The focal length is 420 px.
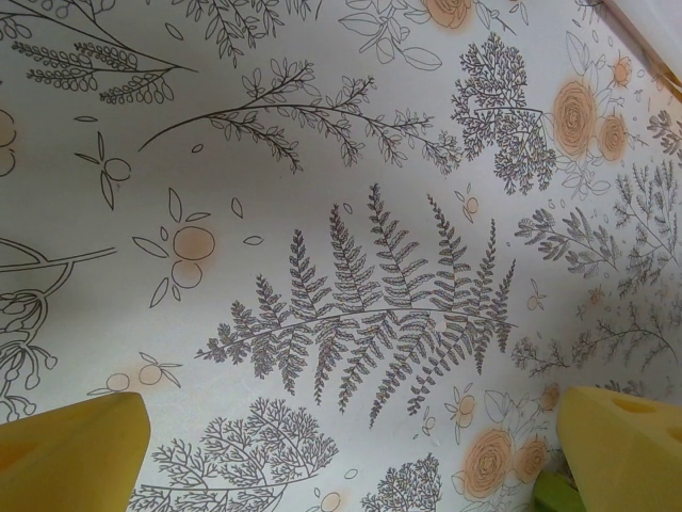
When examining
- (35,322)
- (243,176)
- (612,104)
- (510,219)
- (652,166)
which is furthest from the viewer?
(652,166)

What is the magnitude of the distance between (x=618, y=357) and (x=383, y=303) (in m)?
0.213

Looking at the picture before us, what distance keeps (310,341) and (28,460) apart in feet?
0.332

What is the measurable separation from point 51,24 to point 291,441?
15.2cm

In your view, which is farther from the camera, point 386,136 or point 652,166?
point 652,166

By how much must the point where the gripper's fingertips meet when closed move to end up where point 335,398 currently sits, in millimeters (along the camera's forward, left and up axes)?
(74, 6, -23)

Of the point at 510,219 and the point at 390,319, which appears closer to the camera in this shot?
the point at 390,319

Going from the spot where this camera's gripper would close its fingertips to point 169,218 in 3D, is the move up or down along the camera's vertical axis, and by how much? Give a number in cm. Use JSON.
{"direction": "up", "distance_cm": 4.6}

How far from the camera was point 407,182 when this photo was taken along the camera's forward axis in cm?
17.3

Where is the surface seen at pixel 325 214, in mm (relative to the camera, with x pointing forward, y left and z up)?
(155, 7, 16)

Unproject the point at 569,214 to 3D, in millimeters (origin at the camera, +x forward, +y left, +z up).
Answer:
(235, -128, 24)

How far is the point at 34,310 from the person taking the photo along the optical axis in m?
0.113

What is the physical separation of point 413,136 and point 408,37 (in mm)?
38

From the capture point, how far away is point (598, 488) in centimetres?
8.1

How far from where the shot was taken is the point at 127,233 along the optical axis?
122mm

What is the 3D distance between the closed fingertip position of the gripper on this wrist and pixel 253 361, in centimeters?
6.4

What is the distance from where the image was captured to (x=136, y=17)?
0.383 feet

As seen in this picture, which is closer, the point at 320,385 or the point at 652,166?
the point at 320,385

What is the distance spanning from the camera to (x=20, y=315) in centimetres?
11.1

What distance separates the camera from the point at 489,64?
189 mm

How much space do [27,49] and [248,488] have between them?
153 mm

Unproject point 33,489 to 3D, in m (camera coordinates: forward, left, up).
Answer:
(0.062, 0.047, -0.035)

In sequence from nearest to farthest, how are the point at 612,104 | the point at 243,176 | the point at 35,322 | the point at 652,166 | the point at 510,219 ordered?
the point at 35,322, the point at 243,176, the point at 510,219, the point at 612,104, the point at 652,166

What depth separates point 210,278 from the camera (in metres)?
0.136

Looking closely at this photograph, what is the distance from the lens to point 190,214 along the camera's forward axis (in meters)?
0.131

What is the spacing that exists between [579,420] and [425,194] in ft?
0.367

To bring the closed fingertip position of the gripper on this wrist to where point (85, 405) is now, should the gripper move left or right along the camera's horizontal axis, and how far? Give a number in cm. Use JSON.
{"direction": "left", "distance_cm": 5.4}
